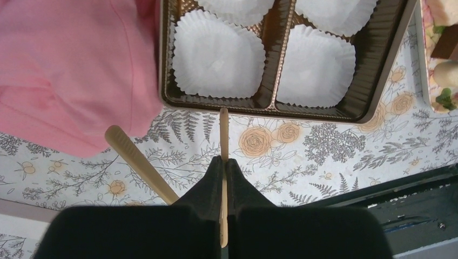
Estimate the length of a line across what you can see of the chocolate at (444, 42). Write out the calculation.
True size ≈ 3.2 cm
Endpoints: (444, 29), (444, 59)
Apparent size = 59 - 29 = 30 px
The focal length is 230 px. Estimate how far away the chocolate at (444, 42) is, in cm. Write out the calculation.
Distance from the camera = focal length · true size / apparent size = 230 · 3.2 / 30 = 24.5 cm
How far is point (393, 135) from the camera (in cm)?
30.0
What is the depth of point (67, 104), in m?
0.167
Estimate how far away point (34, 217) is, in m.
0.259
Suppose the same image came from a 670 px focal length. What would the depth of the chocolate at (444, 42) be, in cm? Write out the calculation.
Distance from the camera = focal length · true size / apparent size = 670 · 3.2 / 30 = 71.5 cm
